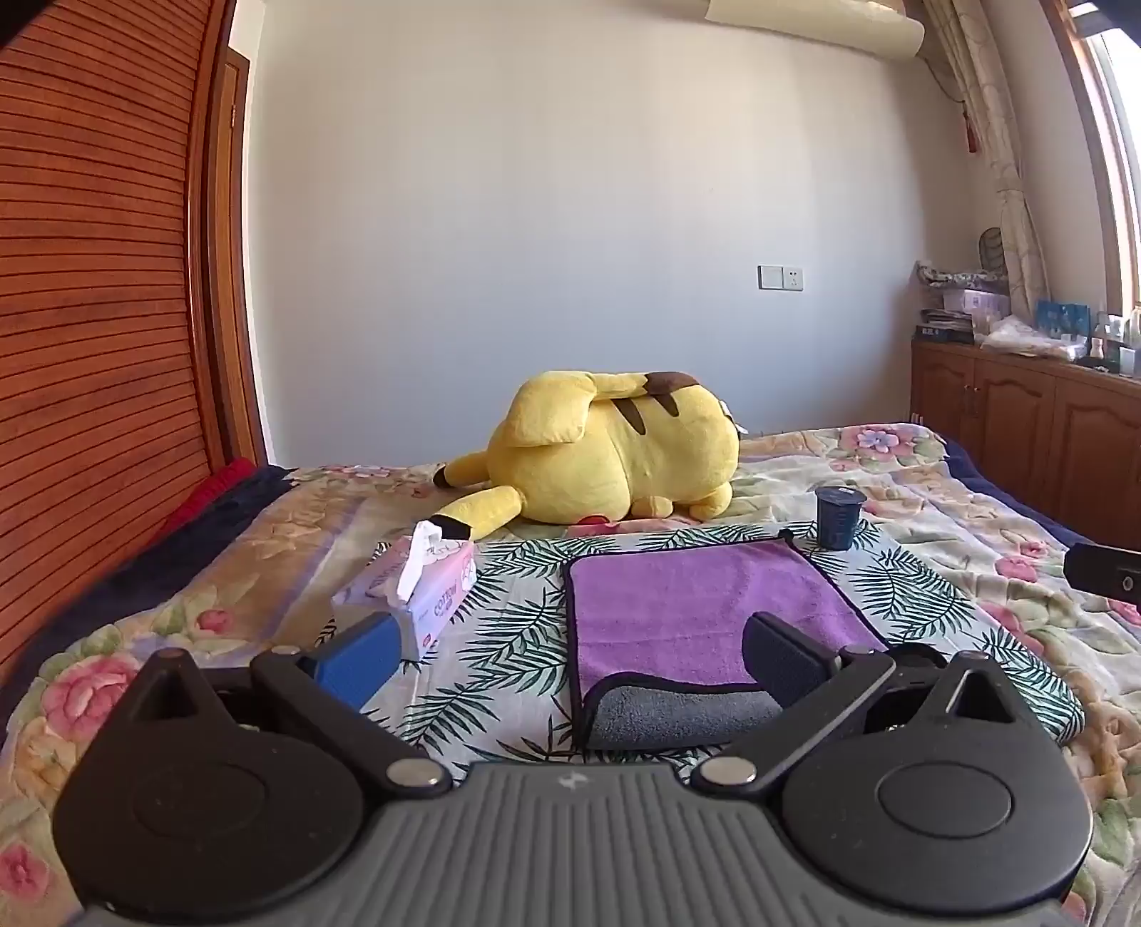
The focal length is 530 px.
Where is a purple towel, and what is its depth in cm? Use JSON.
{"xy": [699, 607], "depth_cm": 49.2}
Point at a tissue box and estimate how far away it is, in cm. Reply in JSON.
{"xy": [421, 592], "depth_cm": 44.3}
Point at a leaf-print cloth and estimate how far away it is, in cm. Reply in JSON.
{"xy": [514, 621], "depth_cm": 49.4}
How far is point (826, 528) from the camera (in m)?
0.596
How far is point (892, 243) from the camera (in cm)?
155.8
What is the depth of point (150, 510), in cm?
60.4
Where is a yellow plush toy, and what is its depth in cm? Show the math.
Position in the image: (614, 457)
Edges: (485, 447), (739, 447)
Apparent span = 739 − 485 = 254 px
Physical span ≈ 37.5 cm
Depth = focal length × physical span ÷ apparent span = 530 × 37.5 ÷ 254 = 78.2 cm
